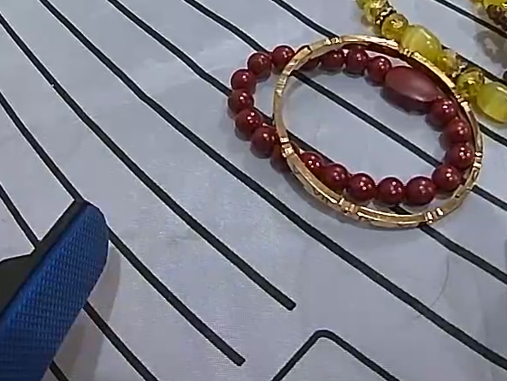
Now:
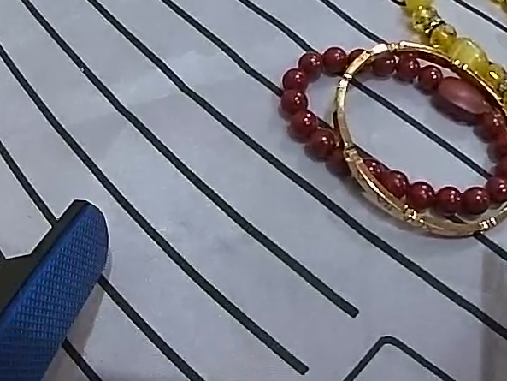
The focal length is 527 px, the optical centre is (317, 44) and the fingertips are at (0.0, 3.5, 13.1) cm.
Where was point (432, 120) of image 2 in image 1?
[381, 111]
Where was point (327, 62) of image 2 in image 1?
[275, 61]
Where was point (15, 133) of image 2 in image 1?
out of view
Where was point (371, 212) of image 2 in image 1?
[312, 206]
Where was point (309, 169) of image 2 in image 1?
[254, 166]
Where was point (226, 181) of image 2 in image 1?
[177, 181]
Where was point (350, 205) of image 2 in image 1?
[292, 200]
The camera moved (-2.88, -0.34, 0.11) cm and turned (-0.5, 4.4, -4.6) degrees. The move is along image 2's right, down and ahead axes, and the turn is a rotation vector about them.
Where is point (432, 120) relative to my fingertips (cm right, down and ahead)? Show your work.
Same point in image 1: (381, 111)
Lens distortion: small
Without the rotation = (381, 111) rotated by (0.5, -4.4, 4.6) degrees = (335, 109)
Disparity in x = 335 - 432 = -97 px
Pixels from centre = 335 - 317 = 18 px
Depth = (focal length · move right - pixels from centre · move ahead) / disparity = (527 · (-2.88) - 18 · 0.11) / (-97) = (-1517.76 - 1.98) / (-97) = -1519.74 / (-97) = 15.7 cm
Right of the camera = (x - centre x) · depth / focal length = (432 - 317) · 15.7 / 527 = 3.4 cm
Down from the camera = (y - centre y) · depth / focal length = (120 - 44) · 15.7 / 527 = 2.3 cm
Offset = (right, down, depth) - fingertips = (3.4, 2.3, 15.7) - (0.0, 3.5, 13.1) = (3.4, -1.2, 2.6) cm
Between the fingers? no
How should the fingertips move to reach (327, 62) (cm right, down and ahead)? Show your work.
Same point in image 1: (275, 61)
Lens distortion: small
Without the rotation = (275, 61) rotated by (0.5, -4.4, 4.6) degrees = (233, 51)
Disparity in x = 233 - 327 = -94 px
Pixels from centre = 233 - 317 = -84 px
Depth = (focal length · move right - pixels from centre · move ahead) / disparity = (527 · (-2.88) - (-84) · 0.11) / (-94) = (-1517.76 - (-9.24)) / (-94) = -1508.52 / (-94) = 16.0 cm
Right of the camera = (x - centre x) · depth / focal length = (327 - 317) · 16.0 / 527 = 0.3 cm
Down from the camera = (y - centre y) · depth / focal length = (62 - 44) · 16.0 / 527 = 0.5 cm
Offset = (right, down, depth) - fingertips = (0.3, 0.5, 16.0) - (0.0, 3.5, 13.1) = (0.3, -3.0, 2.9) cm
Between the fingers? no
